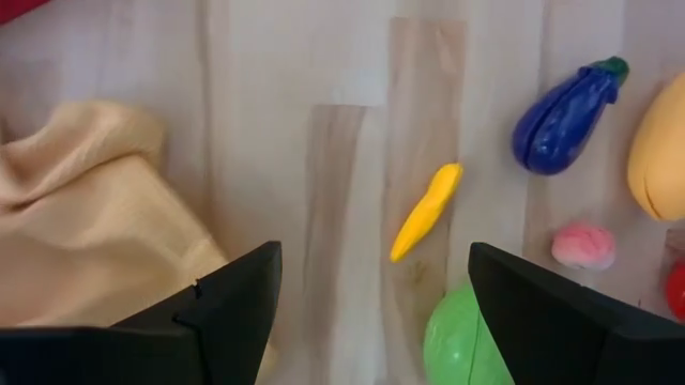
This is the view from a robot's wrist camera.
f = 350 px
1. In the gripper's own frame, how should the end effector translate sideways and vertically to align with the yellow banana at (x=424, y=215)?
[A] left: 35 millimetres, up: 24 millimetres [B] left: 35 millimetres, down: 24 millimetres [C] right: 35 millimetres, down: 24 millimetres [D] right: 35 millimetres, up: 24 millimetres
[C] right: 35 millimetres, down: 24 millimetres
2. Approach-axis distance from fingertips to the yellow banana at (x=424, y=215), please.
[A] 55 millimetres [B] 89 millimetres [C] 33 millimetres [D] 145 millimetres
[B] 89 millimetres
